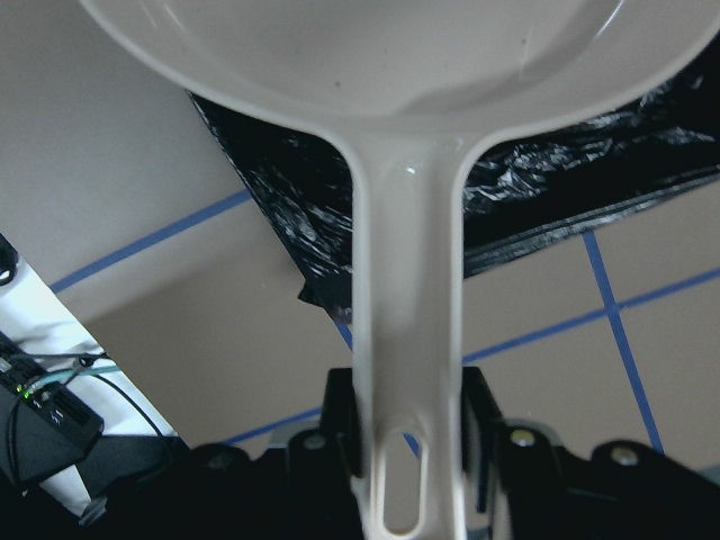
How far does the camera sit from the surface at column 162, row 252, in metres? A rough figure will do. It's about 0.47 m away.
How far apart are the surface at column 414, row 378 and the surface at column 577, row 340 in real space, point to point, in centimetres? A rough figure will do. Estimated: 40 cm.
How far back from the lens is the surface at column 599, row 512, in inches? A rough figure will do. Estimated at 3 in.
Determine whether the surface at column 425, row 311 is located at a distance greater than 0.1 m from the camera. Yep
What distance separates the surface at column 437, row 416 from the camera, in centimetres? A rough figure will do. The depth is 15 cm.
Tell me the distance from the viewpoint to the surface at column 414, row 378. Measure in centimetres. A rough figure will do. 15 cm from the camera.
